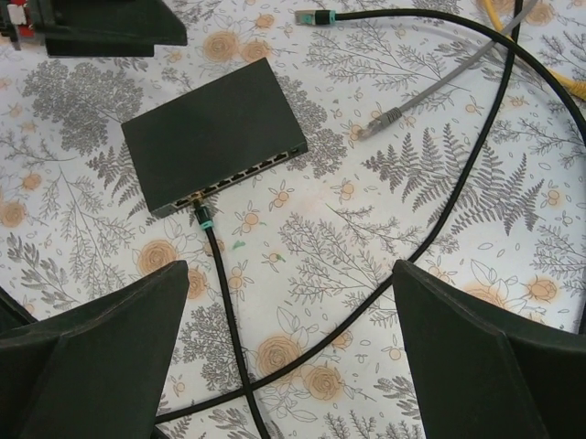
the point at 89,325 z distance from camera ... 8.1 centimeters.
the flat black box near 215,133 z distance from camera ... 33.7 centimeters.
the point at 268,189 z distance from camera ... 34.4 centimeters.
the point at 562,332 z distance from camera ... 7.7 centimeters.
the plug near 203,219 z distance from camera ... 32.8 centimeters.
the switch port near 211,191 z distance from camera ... 34.2 centimeters.
